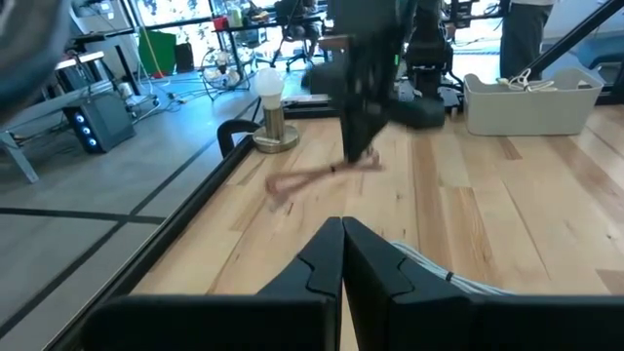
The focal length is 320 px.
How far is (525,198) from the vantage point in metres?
0.415

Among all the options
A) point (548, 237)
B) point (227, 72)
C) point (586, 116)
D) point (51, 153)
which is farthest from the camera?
point (227, 72)

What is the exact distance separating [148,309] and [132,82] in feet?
16.466

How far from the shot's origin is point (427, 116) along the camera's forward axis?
0.319 meters

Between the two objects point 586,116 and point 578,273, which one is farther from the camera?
point 586,116

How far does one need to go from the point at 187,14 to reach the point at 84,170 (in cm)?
280.8

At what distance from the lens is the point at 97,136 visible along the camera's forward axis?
3.090 m

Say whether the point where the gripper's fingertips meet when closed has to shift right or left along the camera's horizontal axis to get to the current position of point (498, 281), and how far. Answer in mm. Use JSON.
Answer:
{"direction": "right", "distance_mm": 174}

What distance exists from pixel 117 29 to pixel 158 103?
95.0 cm

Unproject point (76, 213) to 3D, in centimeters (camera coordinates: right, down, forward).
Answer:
(-170.2, 24.5, 224.1)

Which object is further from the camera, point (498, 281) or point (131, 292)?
point (131, 292)

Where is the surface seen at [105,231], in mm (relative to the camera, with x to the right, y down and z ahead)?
(-1333, 337, 2005)

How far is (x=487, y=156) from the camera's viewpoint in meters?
0.516

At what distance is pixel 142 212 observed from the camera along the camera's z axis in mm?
2145

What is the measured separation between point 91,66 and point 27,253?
86.67 inches

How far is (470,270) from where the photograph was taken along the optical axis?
0.329m

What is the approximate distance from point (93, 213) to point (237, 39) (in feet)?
9.271

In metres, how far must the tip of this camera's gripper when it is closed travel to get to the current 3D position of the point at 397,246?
0.281

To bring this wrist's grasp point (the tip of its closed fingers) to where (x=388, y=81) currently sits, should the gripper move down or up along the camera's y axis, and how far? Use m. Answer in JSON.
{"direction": "up", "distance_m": 0.126}

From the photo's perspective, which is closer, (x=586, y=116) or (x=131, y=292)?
(x=131, y=292)

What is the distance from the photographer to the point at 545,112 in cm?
52.5

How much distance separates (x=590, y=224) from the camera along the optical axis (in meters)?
0.361

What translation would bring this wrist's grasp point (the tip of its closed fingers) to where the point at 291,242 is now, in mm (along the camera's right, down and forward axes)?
(-40, 62, 296)

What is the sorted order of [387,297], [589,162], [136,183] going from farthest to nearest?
[136,183], [589,162], [387,297]

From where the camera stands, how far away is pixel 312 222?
0.433 metres

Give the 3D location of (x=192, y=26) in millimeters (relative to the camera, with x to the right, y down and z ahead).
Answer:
(-1789, -2237, 4618)

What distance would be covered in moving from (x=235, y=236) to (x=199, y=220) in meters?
0.077
